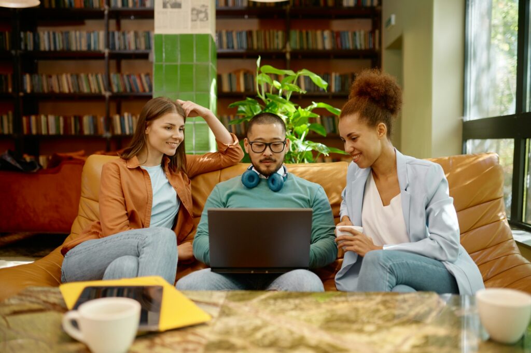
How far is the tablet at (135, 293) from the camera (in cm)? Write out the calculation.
Endpoints: (72, 308), (161, 308)
Real span ≈ 18.3 cm
Apparent span = 161 - 72 = 89 px
Focal length ≈ 440 px
Distance = focal length · real span / apparent span = 440 · 18.3 / 89 = 90.5 cm
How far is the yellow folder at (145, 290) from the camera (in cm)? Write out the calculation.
Endpoints: (59, 287), (210, 319)
Real span ≈ 31.6 cm
Apparent span = √((210 - 59)² + (319 - 287)²) = 154 px
Distance = focal length · real span / apparent span = 440 · 31.6 / 154 = 90.3 cm
